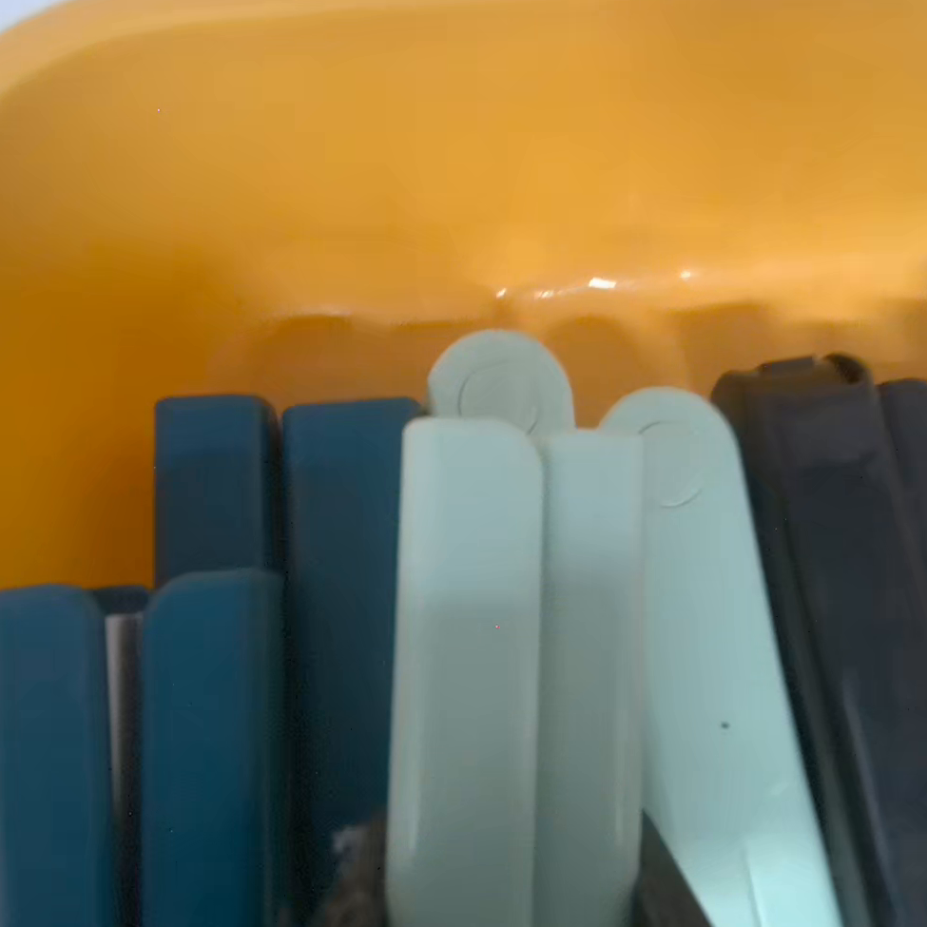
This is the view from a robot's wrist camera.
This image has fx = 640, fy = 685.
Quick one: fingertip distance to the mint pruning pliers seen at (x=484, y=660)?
0.037 m
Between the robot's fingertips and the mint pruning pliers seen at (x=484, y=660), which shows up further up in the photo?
the mint pruning pliers seen at (x=484, y=660)
